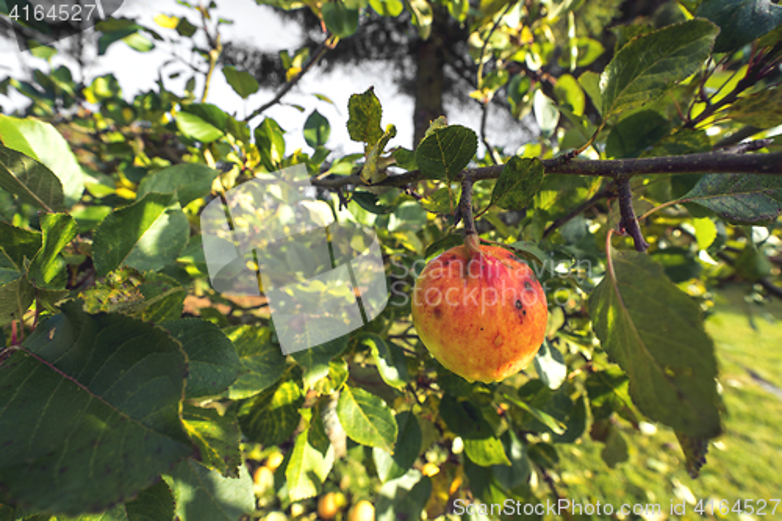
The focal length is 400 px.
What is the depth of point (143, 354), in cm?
15.8
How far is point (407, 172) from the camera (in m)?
0.233
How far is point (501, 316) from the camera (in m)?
0.197
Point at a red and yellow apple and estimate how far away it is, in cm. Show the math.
Pixel: (480, 312)
Endpoints: (437, 257), (523, 366)
Apparent size = √((523 − 437)² + (366 − 257)²) = 139 px
Real size ≈ 7.0 cm
Distance from the camera = focal length × real size / apparent size = 400 × 7.0 / 139 = 20.1 cm
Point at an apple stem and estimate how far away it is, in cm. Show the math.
Pixel: (468, 218)
Endpoints: (463, 176), (473, 257)
Apparent size = √((473 − 463)² + (257 − 176)²) = 82 px
Real size ≈ 3.9 cm
Distance from the camera = focal length × real size / apparent size = 400 × 3.9 / 82 = 19.0 cm
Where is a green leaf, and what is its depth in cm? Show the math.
Pixel: (657, 344)
Endpoints: (612, 252), (706, 437)
Apparent size = √((706 − 612)² + (437 − 252)²) = 208 px
Real size ≈ 8.3 cm
Distance from the camera = focal length × real size / apparent size = 400 × 8.3 / 208 = 16.0 cm
